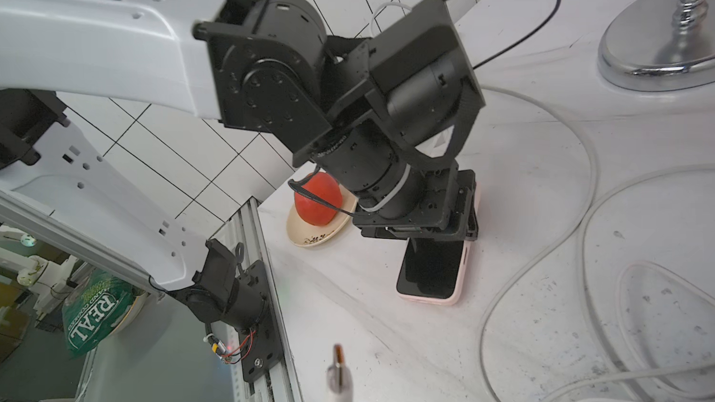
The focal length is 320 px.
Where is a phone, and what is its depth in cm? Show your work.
Position in the image: (434, 269)
Endpoints: (402, 263), (464, 275)
Apparent size = √((464 - 402)² + (275 - 263)²) = 63 px
Actual size ≈ 7.4 cm
Distance = focal length · actual size / apparent size = 320 · 7.4 / 63 = 37.6 cm
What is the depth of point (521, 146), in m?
0.408
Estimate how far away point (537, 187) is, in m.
0.368
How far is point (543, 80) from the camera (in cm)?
44.4
